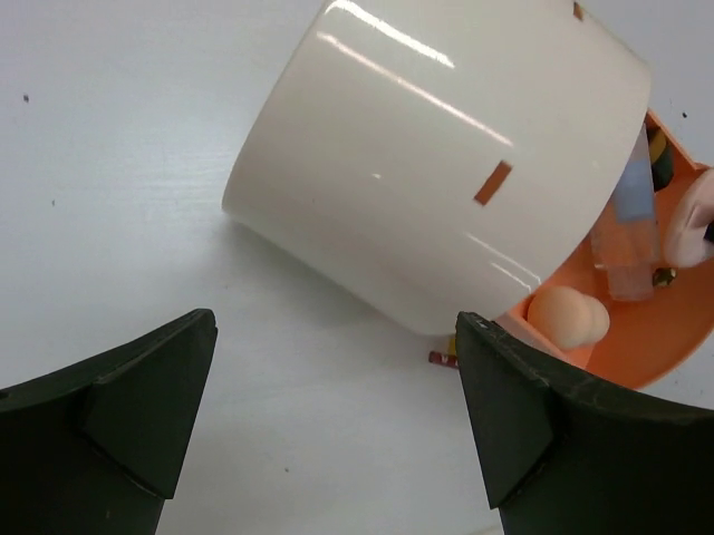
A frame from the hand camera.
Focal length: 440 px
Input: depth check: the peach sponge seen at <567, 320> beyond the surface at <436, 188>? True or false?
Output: True.
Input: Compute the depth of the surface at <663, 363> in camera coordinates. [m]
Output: 0.272 metres.
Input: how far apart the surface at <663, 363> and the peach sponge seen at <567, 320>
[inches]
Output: 2.8 inches.
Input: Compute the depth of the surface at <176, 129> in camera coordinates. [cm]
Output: 39.0 centimetres.
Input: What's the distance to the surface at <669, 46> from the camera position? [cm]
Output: 60.9 centimetres.
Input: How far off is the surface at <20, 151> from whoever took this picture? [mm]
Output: 350 millimetres.
